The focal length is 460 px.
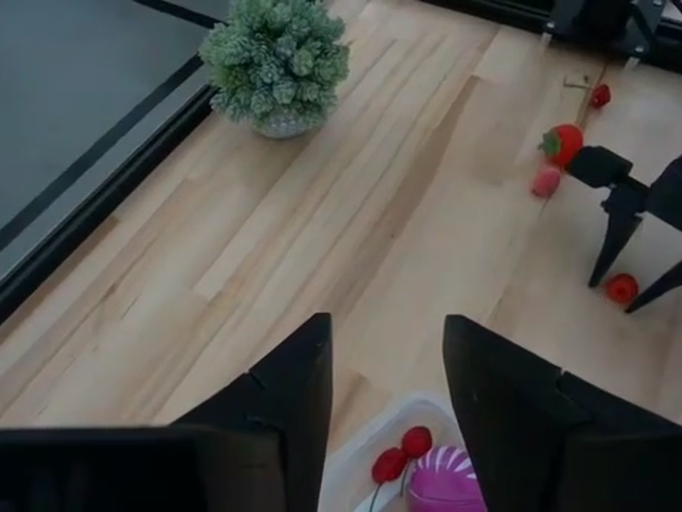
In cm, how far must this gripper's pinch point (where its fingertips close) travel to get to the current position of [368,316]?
30.2

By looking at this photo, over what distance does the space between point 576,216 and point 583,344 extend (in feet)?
0.451

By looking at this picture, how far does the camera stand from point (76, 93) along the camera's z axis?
191.7 centimetres

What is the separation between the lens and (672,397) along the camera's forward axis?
362 mm

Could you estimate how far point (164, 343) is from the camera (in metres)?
0.402

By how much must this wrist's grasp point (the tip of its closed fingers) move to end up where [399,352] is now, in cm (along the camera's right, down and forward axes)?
(3.9, 6.2, 28.2)

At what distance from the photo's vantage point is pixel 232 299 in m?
0.423

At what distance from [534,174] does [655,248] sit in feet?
0.444

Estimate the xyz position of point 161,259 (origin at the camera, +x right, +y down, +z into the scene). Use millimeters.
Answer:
(-174, 3, 448)

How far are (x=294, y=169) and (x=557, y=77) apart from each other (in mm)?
351

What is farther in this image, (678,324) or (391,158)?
(391,158)

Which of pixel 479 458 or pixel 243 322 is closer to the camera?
pixel 479 458

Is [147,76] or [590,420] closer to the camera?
[590,420]

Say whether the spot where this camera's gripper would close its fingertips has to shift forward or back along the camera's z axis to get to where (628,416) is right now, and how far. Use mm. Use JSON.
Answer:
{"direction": "back", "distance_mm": 50}

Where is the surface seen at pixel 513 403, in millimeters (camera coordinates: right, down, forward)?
(26, 22, 69)

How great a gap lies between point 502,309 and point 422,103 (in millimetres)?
276

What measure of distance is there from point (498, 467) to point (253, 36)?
43.8 centimetres

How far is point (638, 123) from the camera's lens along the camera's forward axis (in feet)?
1.713

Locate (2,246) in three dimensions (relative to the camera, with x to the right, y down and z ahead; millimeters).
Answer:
(-1123, -31, 1525)

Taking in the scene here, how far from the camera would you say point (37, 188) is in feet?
5.421

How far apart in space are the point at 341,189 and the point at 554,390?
42.9 centimetres

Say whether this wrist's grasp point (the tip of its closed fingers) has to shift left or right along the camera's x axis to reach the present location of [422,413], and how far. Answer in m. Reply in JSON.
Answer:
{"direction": "right", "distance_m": 0.046}

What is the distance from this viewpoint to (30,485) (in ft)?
0.115

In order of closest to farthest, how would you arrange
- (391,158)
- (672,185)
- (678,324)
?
1. (672,185)
2. (678,324)
3. (391,158)

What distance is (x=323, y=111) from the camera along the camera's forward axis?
1.528 ft

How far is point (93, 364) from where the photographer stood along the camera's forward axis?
39.4 centimetres

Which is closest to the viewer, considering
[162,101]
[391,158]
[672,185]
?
[672,185]
